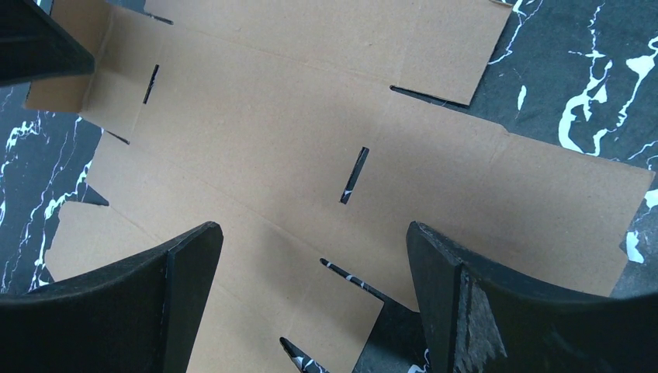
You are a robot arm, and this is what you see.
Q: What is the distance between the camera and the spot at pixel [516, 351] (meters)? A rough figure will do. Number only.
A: 0.07
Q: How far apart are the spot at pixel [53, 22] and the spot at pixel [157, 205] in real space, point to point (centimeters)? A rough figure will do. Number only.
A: 12
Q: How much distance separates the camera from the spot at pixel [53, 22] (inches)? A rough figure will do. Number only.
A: 8
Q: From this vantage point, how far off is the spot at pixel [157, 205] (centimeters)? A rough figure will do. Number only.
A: 23
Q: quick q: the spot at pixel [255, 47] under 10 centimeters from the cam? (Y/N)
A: N
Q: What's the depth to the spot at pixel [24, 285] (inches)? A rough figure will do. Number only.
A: 12
